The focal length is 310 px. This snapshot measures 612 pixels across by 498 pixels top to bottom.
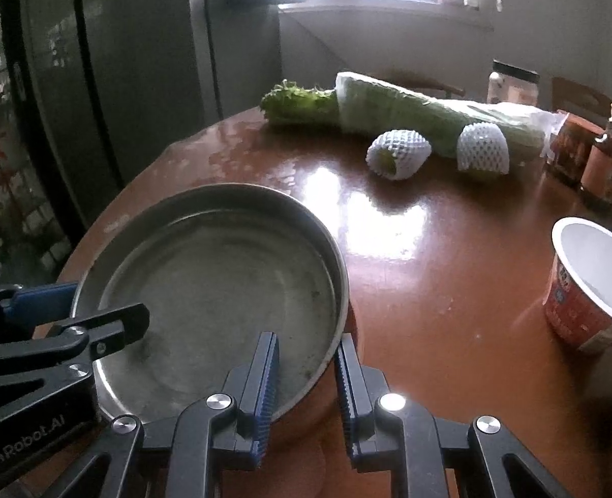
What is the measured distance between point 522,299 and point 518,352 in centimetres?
4.9

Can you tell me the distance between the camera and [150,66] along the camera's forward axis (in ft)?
2.37

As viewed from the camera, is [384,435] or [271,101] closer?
[384,435]

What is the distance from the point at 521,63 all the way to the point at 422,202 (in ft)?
4.13

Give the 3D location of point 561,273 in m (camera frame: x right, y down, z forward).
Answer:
(0.161, 0.014, 0.150)

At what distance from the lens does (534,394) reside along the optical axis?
0.13 meters

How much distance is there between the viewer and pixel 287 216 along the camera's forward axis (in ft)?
0.54

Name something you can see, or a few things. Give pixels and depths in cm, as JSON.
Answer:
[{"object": "orange bowl", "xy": [298, 425], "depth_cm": 13.3}, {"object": "dark fridge", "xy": [85, 64], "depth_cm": 74.9}]

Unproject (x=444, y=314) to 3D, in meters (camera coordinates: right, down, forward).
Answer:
(0.089, 0.042, 0.185)

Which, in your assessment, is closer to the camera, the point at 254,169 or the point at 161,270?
the point at 161,270

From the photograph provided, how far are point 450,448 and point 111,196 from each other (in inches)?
54.69

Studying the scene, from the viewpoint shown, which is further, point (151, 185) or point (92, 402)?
point (151, 185)

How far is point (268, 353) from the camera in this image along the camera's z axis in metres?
0.11

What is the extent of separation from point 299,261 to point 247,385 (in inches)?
3.07

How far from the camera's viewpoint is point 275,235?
166 millimetres

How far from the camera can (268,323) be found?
0.14 metres

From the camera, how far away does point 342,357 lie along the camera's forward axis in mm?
103

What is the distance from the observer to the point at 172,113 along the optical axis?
813 millimetres
